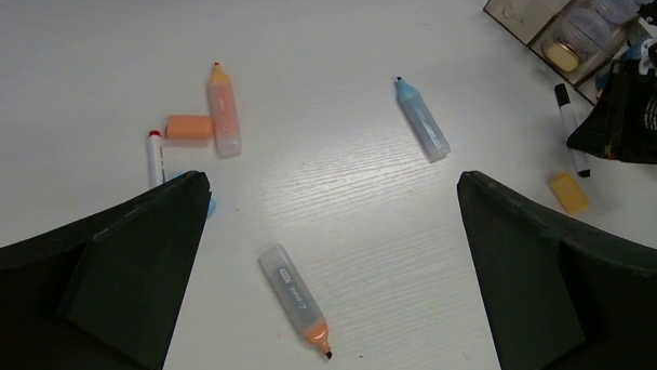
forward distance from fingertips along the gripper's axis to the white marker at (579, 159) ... 0.203 m
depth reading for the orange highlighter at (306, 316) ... 0.351 m
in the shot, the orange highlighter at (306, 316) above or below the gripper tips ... below
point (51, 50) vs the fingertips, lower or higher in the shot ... higher
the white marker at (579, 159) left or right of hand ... right
